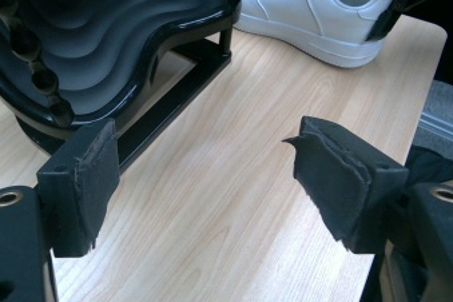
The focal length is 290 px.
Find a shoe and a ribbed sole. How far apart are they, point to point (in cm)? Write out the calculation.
Shoe: pixel (320, 15), depth: about 37.3 cm
Ribbed sole: pixel (346, 55), depth: about 38.9 cm
Offset across the image: about 6.4 cm
Depth offset = 38.9 - 37.3 = 1.6 cm
Distance = sqrt(offset across the image^2 + depth offset^2) = sqrt(6.4^2 + 1.6^2) = 6.6 cm
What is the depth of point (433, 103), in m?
1.151
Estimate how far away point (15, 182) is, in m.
0.311
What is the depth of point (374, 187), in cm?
7.0
